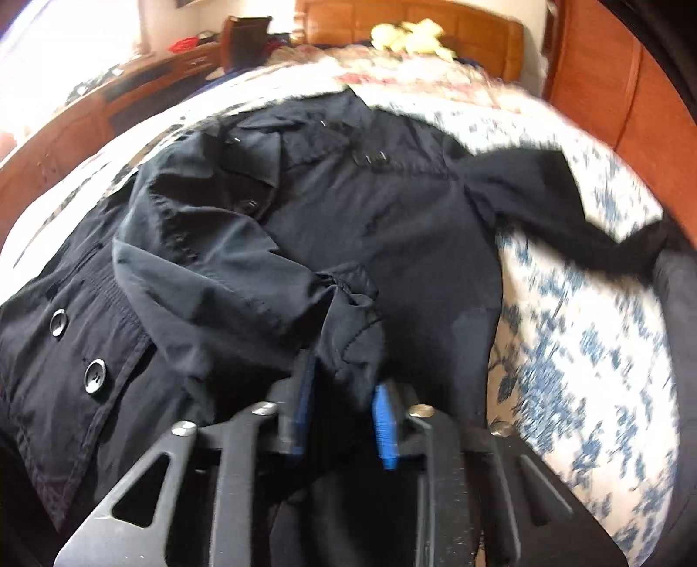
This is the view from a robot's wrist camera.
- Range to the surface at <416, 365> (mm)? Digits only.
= 129
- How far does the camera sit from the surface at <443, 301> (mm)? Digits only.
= 154
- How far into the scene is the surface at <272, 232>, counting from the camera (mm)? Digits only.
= 201
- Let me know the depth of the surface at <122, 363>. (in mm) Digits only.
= 119
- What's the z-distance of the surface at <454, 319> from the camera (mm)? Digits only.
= 145
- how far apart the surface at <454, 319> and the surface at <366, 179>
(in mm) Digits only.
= 168
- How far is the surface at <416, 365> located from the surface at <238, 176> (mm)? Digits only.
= 251
